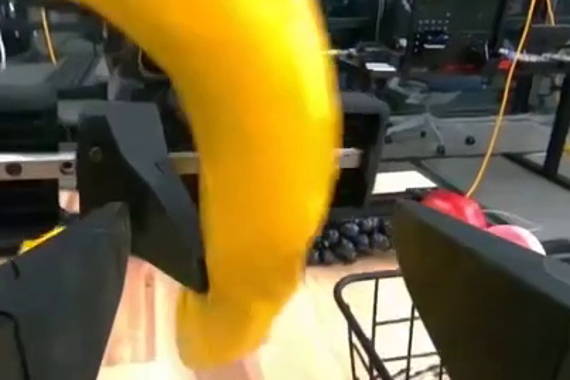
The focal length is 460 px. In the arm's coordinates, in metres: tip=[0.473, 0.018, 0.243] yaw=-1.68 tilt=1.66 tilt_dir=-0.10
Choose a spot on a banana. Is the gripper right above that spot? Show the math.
Banana: pixel (243, 125)
Where the gripper would land: (267, 244)
Error right in the picture ≈ -0.007 m
Error up in the picture ≈ -0.003 m
Picture right, in the arm's axes = (cos(yaw), sin(yaw)) = (cos(-1.68), sin(-1.68)) = (-0.109, -0.994)
Picture up, in the arm's axes = (-sin(yaw), cos(yaw)) = (0.994, -0.109)
Move = error right × picture right + error up × picture up = -0.007 × (-0.109, -0.994) + (-0.003) × (0.994, -0.109) = (-0.002, 0.007) m
Goal = tip + move = (0.473, 0.018) + (-0.002, 0.007) = (0.471, 0.025) m
Length of the move = √((-0.002)² + 0.007²) = 0.007 m
Lined up (within 0.02 m)? 0.007 < 0.02, so yes
